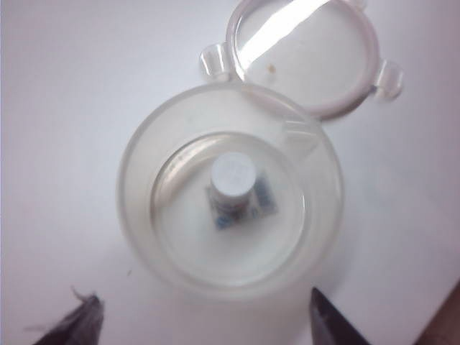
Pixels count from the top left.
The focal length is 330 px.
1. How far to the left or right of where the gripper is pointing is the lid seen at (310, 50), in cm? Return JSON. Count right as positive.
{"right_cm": 8.4}
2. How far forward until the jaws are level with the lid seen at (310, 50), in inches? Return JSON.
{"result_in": 11.6}
